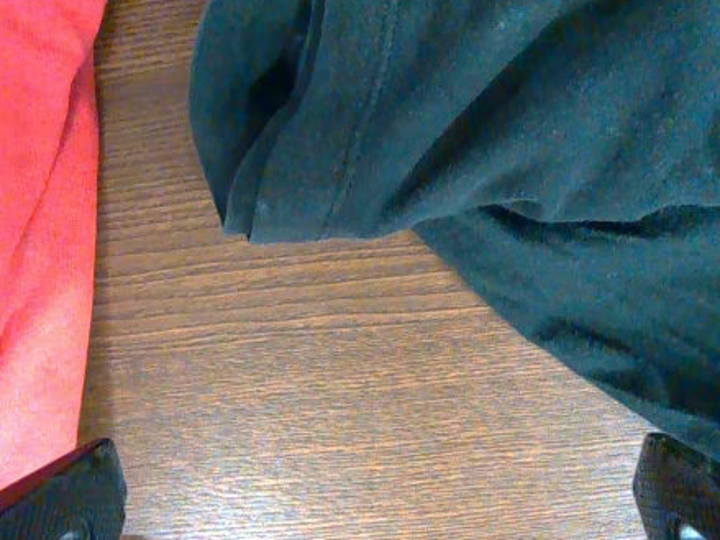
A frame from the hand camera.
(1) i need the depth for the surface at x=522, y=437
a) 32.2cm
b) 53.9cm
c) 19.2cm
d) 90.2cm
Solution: c)
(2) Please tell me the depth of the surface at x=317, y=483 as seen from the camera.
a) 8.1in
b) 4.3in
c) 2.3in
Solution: a)
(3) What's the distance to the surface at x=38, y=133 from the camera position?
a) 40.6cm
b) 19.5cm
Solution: b)
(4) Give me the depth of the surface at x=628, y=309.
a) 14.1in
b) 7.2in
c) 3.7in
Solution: b)
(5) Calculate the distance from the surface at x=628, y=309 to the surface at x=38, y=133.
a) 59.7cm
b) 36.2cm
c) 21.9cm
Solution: c)
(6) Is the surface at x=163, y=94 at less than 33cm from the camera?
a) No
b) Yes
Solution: b)
